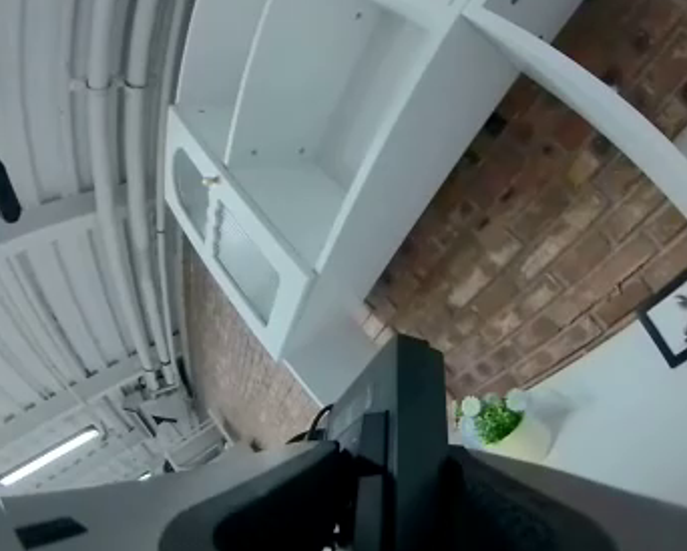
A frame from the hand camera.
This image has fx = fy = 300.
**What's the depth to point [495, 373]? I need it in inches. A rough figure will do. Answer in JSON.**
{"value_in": 27}

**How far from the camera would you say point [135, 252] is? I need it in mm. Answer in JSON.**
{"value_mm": 1804}

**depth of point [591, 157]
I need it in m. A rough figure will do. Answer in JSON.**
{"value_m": 0.42}

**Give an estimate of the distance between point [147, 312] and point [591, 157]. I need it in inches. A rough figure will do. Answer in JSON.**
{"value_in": 107}

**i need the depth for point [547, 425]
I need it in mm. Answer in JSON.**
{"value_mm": 467}

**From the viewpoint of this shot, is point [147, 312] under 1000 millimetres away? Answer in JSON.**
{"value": false}

